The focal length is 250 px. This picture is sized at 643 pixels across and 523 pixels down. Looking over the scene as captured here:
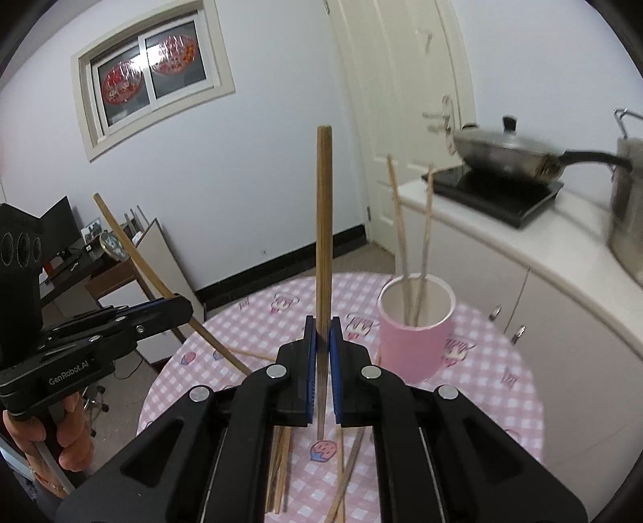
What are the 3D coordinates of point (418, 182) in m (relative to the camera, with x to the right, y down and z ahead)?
(0.271, -0.220, 0.626)

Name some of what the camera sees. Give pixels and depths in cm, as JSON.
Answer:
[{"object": "pink cup", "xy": [416, 334], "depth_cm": 20.7}, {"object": "pink checked cloth", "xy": [494, 402], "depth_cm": 20.1}]

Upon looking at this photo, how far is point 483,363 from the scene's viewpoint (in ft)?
0.82

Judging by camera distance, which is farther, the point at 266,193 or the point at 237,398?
the point at 266,193

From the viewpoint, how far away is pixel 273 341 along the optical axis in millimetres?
366

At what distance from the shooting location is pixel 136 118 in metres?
1.05

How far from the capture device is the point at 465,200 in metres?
0.44

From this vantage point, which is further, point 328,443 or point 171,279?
point 171,279

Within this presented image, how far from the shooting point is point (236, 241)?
160.5 centimetres

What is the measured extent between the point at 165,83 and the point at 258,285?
5.081 feet

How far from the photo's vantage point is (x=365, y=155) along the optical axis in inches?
59.24

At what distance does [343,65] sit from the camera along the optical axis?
119.9cm

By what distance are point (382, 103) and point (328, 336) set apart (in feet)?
4.50

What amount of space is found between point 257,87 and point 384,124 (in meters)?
0.79

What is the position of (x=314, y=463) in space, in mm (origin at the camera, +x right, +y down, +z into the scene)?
(-6, 216, 203)

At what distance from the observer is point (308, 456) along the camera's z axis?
8.29 inches

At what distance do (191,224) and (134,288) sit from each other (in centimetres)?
68.7
